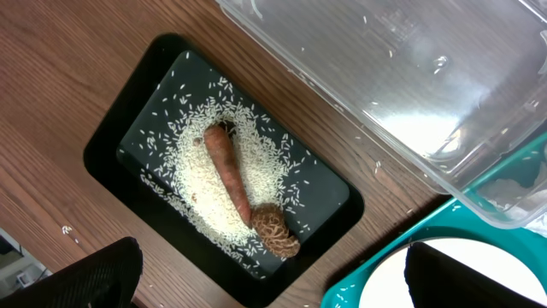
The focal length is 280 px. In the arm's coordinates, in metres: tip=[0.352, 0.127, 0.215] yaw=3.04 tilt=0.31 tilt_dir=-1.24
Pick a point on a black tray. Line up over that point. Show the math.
Black tray: pixel (116, 161)
Where the gripper would land: (299, 152)
Gap right in the picture: about -0.227 m
Gap up in the picture: about -0.020 m
Picture right, in the arm's axes = (cos(yaw), sin(yaw)) = (cos(3.04), sin(3.04)) = (-0.995, 0.101)
Picture up, in the arm's axes = (-sin(yaw), cos(yaw)) = (-0.101, -0.995)
Move = gap right * picture right + gap up * picture up = -0.227 * (-0.995, 0.101) + (-0.020) * (-0.101, -0.995) = (0.228, -0.003) m
Goal = tip + move = (0.352, 0.127) + (0.228, -0.003) = (0.580, 0.124) m
Length of the move = sqrt(0.228^2 + (-0.003)^2) = 0.228 m
Lined up already (within 0.02 m)? 0.228 >= 0.02, so no
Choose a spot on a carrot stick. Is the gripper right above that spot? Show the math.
Carrot stick: pixel (217, 140)
Where the gripper would land: (299, 152)
Gap right in the picture: about -0.086 m
Gap up in the picture: about 0.013 m
Picture right, in the arm's axes = (cos(yaw), sin(yaw)) = (cos(3.04), sin(3.04)) = (-0.995, 0.101)
Picture up, in the arm's axes = (-sin(yaw), cos(yaw)) = (-0.101, -0.995)
Move = gap right * picture right + gap up * picture up = -0.086 * (-0.995, 0.101) + 0.013 * (-0.101, -0.995) = (0.084, -0.022) m
Goal = tip + move = (0.352, 0.127) + (0.084, -0.022) = (0.436, 0.105) m
Length of the move = sqrt(0.084^2 + (-0.022)^2) = 0.087 m
Lined up (within 0.02 m)? 0.087 >= 0.02, so no
